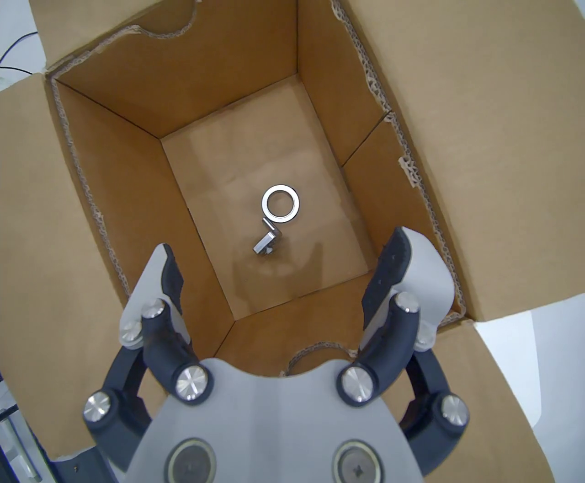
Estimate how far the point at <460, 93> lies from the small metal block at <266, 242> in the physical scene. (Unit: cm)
22.6 cm.
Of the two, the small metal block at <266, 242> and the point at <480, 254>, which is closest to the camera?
The point at <480, 254>.
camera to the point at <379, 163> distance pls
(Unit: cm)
18.4 cm.
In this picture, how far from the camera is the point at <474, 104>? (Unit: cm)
12.2 cm.
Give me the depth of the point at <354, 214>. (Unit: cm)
29.3 cm.
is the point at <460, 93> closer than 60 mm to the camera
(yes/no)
No.
